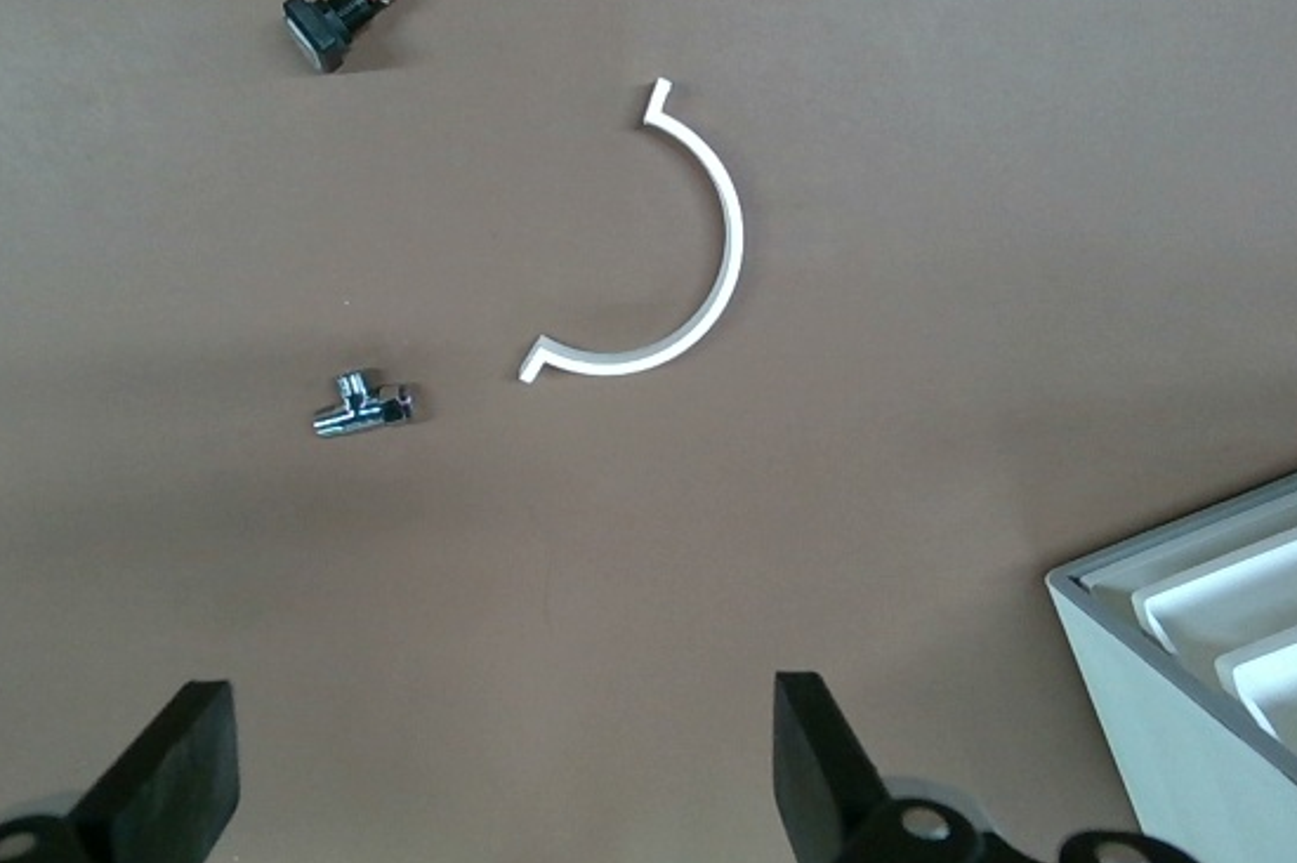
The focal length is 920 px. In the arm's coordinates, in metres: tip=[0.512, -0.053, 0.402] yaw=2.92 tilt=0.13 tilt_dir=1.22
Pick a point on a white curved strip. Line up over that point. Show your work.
White curved strip: pixel (545, 352)
Going straight down, the gripper lands at: (560, 311)
Error right in the picture ≈ -0.008 m
Error up in the picture ≈ -0.022 m
Picture right, in the arm's axes = (cos(yaw), sin(yaw)) = (cos(2.92), sin(2.92)) = (-0.976, 0.220)
Picture up, in the arm's axes = (-sin(yaw), cos(yaw)) = (-0.220, -0.976)
Move = error right · picture right + error up · picture up = -0.008 · (-0.976, 0.220) + (-0.022) · (-0.220, -0.976) = (0.013, 0.020) m
New position = tip + move = (0.512, -0.053) + (0.013, 0.020) = (0.525, -0.033) m
Length of the move = √(0.013² + 0.020²) = 0.024 m
Lined up before moving (within 0.02 m)? 0.024 ≥ 0.02, so no
